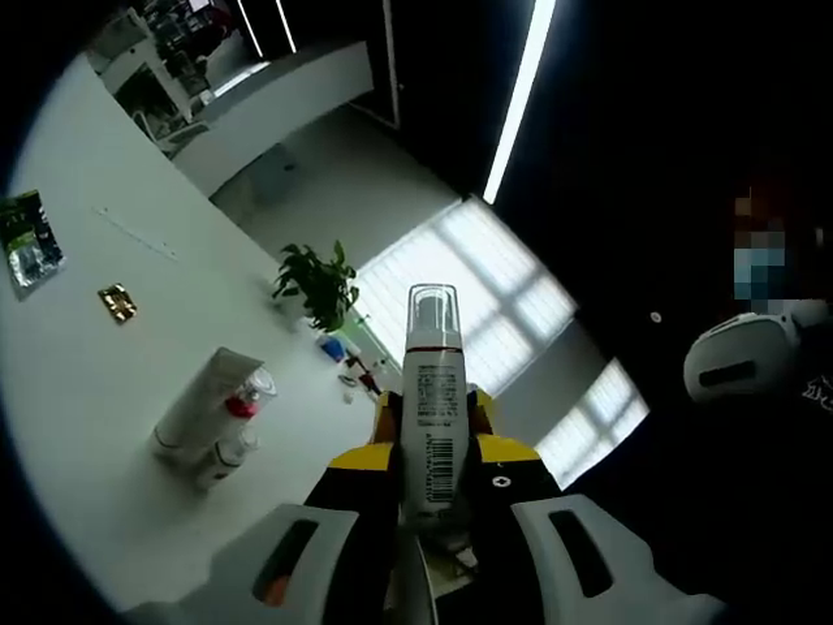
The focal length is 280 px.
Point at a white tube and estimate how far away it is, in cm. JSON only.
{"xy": [193, 404], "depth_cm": 17.1}
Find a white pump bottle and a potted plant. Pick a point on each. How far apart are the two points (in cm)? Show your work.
White pump bottle: pixel (431, 417), depth ≈ 10.5 cm
Potted plant: pixel (319, 281), depth ≈ 98.0 cm
Difference in the image plane ≈ 41.8 cm
Depth difference = 98.0 − 10.5 = 87.5 cm
Distance = √(difference in the image plane² + depth difference²) = √(41.8² + 87.5²) = 97.0 cm
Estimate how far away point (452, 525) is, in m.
0.08
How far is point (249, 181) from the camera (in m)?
2.84
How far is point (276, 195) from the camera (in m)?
2.80
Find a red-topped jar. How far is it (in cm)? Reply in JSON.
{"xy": [249, 392], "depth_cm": 22.6}
